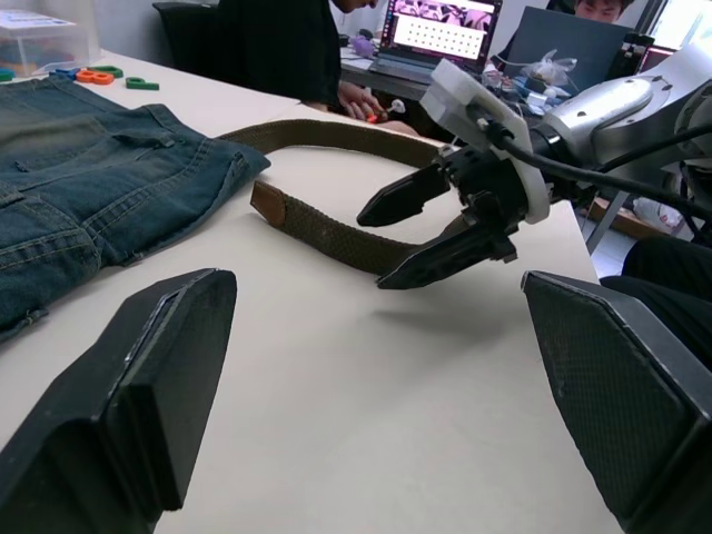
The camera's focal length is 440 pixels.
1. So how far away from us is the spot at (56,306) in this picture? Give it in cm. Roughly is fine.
25 centimetres
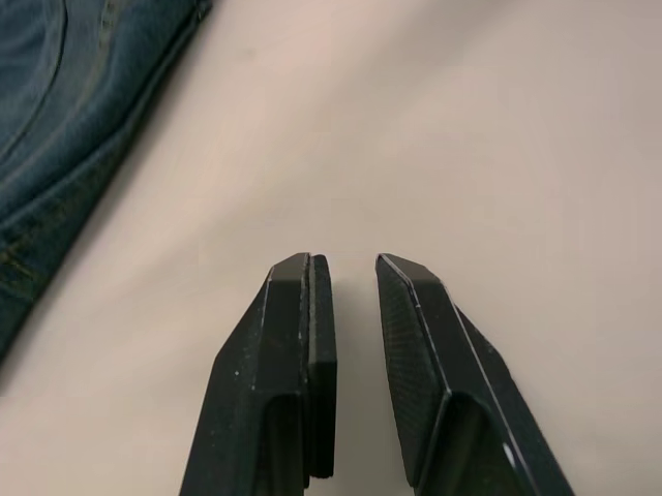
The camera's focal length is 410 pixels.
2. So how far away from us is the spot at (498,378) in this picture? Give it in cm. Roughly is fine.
6 centimetres
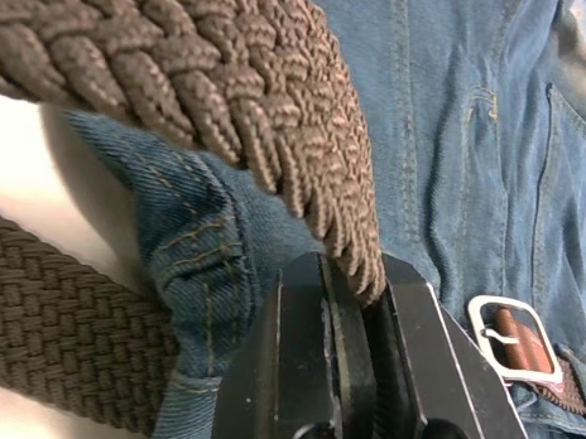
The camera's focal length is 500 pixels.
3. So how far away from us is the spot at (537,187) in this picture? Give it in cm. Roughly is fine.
28 centimetres
